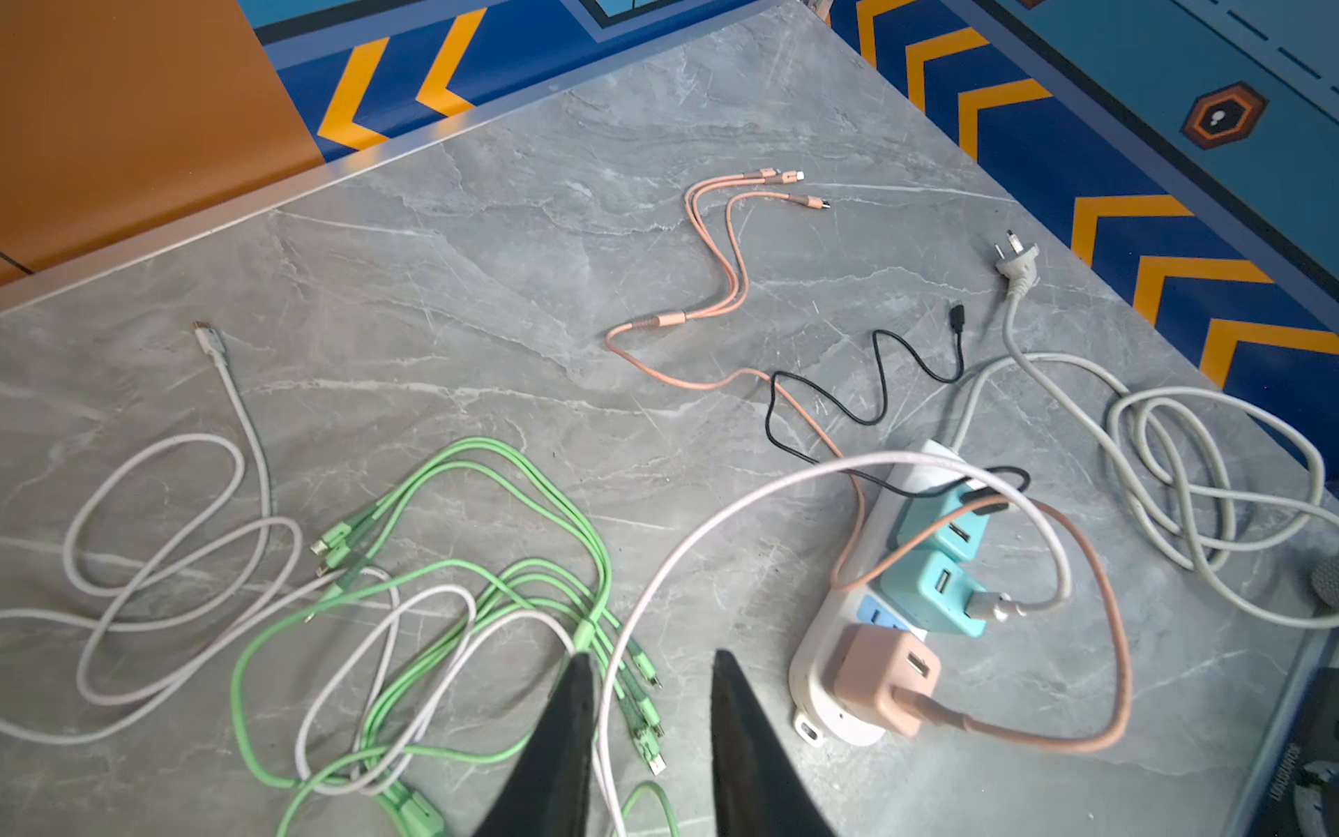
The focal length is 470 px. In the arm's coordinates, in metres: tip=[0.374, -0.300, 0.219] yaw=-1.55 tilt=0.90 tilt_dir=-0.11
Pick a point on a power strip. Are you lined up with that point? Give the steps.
Power strip: at (820, 719)
Spot straight below the gripper: (602, 648)
Gap right in the picture ≈ 0.120 m
Gap up in the picture ≈ -0.034 m
Picture right, in the arm's axes = (cos(yaw), sin(yaw)) = (cos(-1.55), sin(-1.55)) = (0.021, -1.000)
Picture up, in the arm's axes = (-sin(yaw), cos(yaw)) = (1.000, 0.021)
Move = gap right × picture right + gap up × picture up = 0.120 × (0.021, -1.000) + (-0.034) × (1.000, 0.021) = (-0.031, -0.121) m
Target = tip + move = (0.374, -0.300) + (-0.031, -0.121) = (0.343, -0.421) m
Length of the move = √((-0.031)² + (-0.121)²) = 0.125 m
Lined up (within 0.02 m)? 0.125 ≥ 0.02, so no
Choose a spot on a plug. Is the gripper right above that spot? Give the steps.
Plug: at (890, 660)
Spot straight below the gripper: (602, 648)
Gap right in the picture ≈ 0.136 m
Gap up in the picture ≈ -0.005 m
Picture right, in the arm's axes = (cos(yaw), sin(yaw)) = (cos(-1.55), sin(-1.55)) = (0.021, -1.000)
Picture up, in the arm's axes = (-sin(yaw), cos(yaw)) = (1.000, 0.021)
Move = gap right × picture right + gap up × picture up = 0.136 × (0.021, -1.000) + (-0.005) × (1.000, 0.021) = (-0.002, -0.136) m
Target = tip + move = (0.374, -0.300) + (-0.002, -0.136) = (0.372, -0.436) m
Length of the move = √((-0.002)² + (-0.136)²) = 0.136 m
Lined up (within 0.02 m)? 0.136 ≥ 0.02, so no
